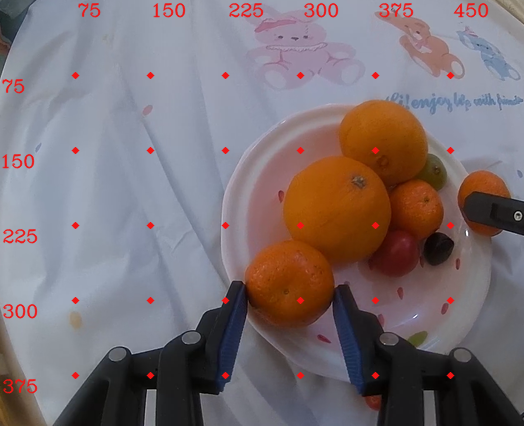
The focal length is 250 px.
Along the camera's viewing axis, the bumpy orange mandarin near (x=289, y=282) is 11 cm out.
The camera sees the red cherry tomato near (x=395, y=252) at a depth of 14 cm.
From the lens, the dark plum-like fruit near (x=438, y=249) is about 14 cm away.
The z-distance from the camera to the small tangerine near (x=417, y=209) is 14 cm.
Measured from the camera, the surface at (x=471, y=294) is 13 cm away.
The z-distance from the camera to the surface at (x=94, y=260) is 14 cm.
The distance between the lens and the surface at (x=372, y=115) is 14 cm.
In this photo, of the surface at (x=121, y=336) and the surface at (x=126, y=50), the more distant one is the surface at (x=126, y=50).
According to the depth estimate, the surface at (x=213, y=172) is 17 cm from the camera.
